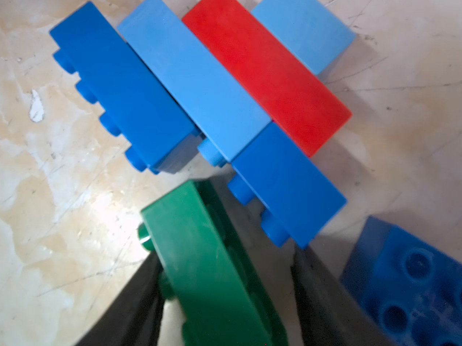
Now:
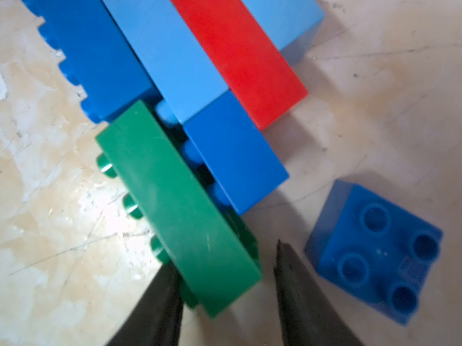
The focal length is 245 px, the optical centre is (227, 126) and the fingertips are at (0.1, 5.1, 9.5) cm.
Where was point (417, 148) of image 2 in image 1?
[455, 186]
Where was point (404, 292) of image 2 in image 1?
out of view
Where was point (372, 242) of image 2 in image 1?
[414, 290]
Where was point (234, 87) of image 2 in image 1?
[277, 117]
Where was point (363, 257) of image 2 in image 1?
[405, 306]
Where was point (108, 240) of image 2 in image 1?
[134, 267]
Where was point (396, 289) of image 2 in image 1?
[442, 344]
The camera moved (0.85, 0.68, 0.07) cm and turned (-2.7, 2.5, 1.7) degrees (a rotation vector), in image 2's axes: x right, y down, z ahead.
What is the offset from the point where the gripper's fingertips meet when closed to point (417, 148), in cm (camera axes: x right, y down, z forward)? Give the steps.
Match in image 1: (455, 186)
Lens distortion: small
Corrected for the turn = (455, 186) rotated by (2.7, -2.5, -1.7) degrees = (435, 166)
Shift in x = 435 - 417 = 18 px
Pixels from centre = 435 - 227 = 208 px
Depth = (focal length × move right - pixels from centre × move ahead) / shift = (245 × 0.85 - 208 × 0.07) / 18 = (208.25 - 14.56) / 18 = 193.69 / 18 = 10.8 cm
Right of the camera = (x - centre x) × depth / focal length = (417 - 227) × 10.8 / 245 = 8.4 cm
Down from the camera = (y - centre y) × depth / focal length = (148 - 126) × 10.8 / 245 = 1.0 cm
From the fingertips = (right, down, depth) - fingertips = (8.4, 1.0, 10.8) - (0.1, 5.1, 9.5) = (8.3, -4.1, 1.3) cm
Would closing now pinch that exact spot? no
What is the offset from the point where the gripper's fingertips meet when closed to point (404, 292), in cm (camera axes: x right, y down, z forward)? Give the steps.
Match in image 1: out of view, so can't triangulate
Estimated depth ≈ 7.8 cm
Right of the camera ≈ 5.6 cm
Down from the camera ≈ 4.9 cm
From the fingertips = (right, down, depth) - fingertips = (5.6, 4.9, 7.8) - (0.1, 5.1, 9.5) = (5.5, -0.2, -1.7) cm
Would closing now pinch that exact spot? no
